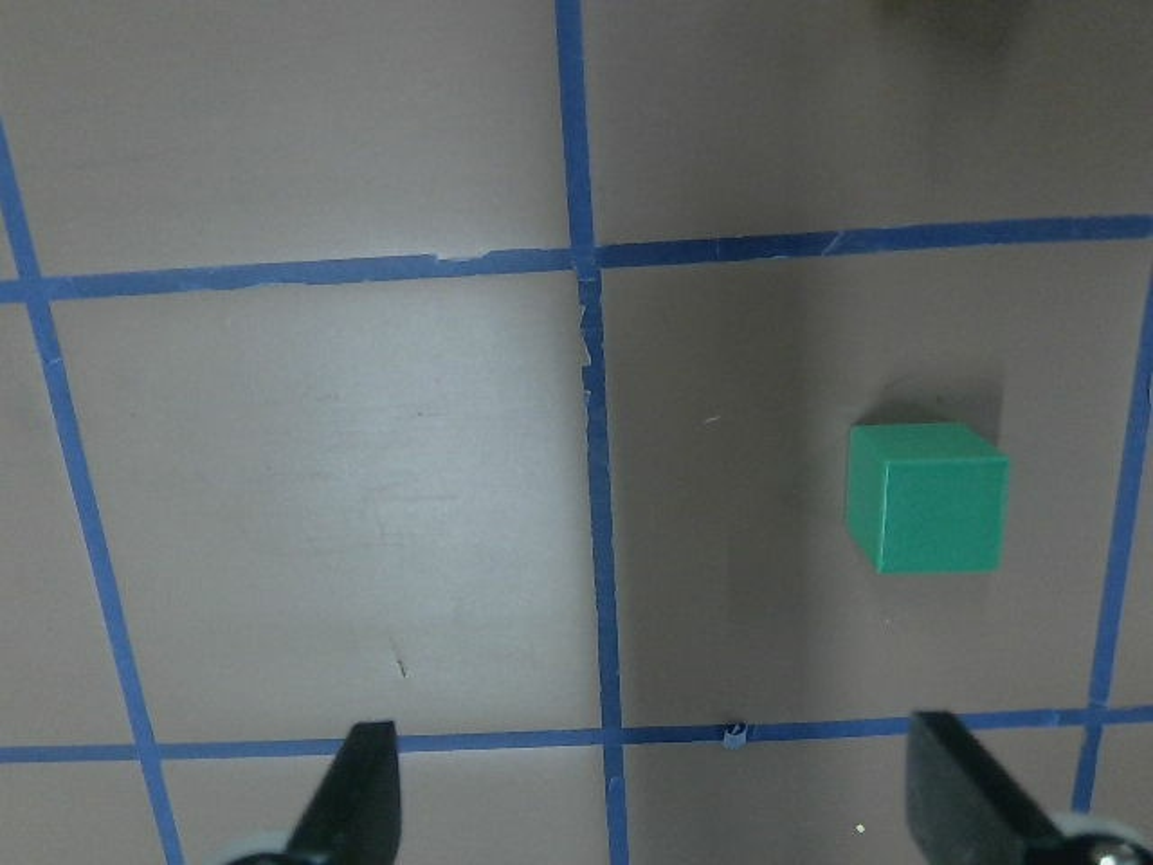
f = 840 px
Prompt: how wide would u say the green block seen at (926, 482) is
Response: 2.5 in

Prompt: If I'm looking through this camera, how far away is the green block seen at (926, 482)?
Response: 12.9 in

